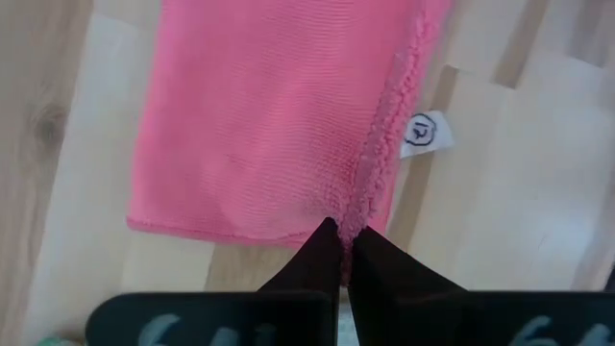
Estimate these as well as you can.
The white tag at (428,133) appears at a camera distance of 16.8 cm.
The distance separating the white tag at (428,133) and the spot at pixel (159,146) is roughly 14.1 cm.
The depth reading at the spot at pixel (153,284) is 16.9 cm.
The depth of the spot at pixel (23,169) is 15.7 cm.
